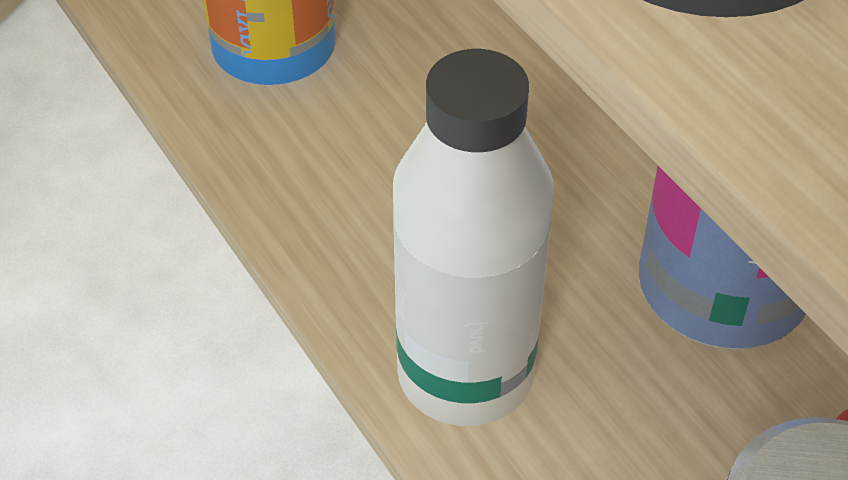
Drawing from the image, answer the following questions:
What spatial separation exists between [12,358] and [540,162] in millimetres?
229

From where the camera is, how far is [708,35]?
0.264 m

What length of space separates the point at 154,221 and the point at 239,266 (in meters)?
0.044

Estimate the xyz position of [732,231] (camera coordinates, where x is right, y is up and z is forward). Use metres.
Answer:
(0.053, 0.001, 0.246)

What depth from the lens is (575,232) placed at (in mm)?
569

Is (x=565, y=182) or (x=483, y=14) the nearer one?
(x=565, y=182)

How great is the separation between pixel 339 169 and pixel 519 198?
6.79 inches

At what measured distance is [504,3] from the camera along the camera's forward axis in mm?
283

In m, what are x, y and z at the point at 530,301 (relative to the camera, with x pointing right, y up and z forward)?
(0.035, -0.020, 0.470)

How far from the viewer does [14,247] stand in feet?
1.897

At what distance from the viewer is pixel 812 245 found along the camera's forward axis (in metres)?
0.233

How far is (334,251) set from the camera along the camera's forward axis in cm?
56.3

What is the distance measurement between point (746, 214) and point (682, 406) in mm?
287

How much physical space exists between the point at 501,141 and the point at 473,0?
25.5cm

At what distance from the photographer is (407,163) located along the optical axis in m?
0.441

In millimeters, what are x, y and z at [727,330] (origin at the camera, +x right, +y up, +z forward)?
(110, -33, 520)

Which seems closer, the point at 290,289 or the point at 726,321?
the point at 726,321

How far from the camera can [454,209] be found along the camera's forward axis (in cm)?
42.9

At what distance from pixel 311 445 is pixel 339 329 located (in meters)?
0.046

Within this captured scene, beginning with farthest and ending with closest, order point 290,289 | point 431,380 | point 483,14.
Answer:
1. point 483,14
2. point 290,289
3. point 431,380

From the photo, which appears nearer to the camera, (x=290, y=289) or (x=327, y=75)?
(x=290, y=289)

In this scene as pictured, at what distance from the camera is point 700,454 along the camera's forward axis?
505mm

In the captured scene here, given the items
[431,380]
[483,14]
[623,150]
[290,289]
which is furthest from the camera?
[483,14]
